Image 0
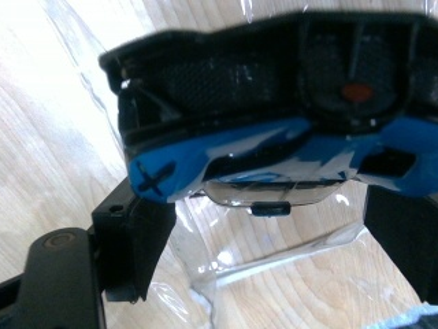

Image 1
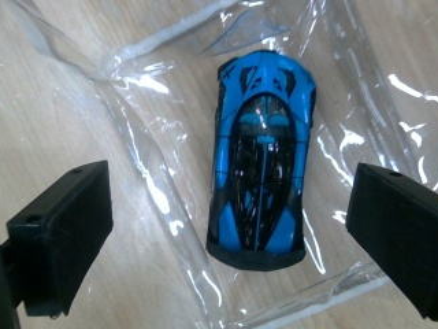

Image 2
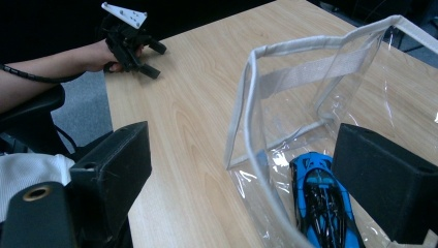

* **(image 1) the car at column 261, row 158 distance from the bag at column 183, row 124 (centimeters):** 6.7
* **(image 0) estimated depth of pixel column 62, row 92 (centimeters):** 16.8
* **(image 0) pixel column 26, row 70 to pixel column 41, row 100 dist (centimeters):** 1.6
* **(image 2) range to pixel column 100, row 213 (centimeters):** 6.3
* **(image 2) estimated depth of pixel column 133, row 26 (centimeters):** 44.9
